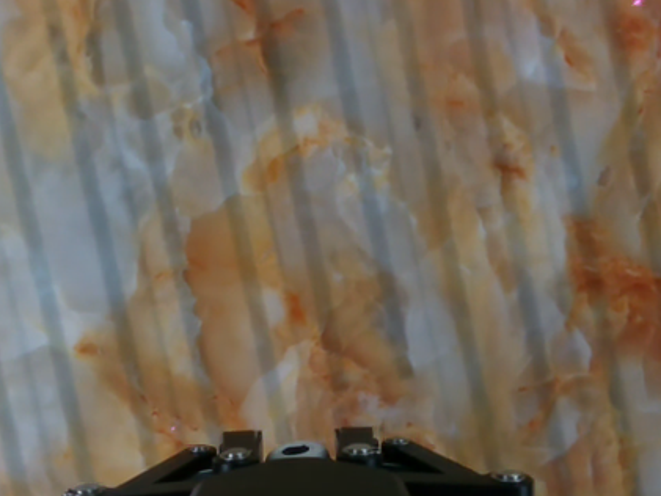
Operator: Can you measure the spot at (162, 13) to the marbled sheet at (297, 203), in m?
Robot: It comes to 0.136 m.
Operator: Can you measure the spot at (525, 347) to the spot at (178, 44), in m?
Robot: It comes to 0.273 m.
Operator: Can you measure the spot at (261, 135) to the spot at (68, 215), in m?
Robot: It comes to 0.124 m.
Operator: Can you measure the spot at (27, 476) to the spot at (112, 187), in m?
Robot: It comes to 0.181 m.
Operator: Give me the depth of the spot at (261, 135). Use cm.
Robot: 41.9 cm or so.
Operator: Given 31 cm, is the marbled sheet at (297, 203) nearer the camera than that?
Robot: no
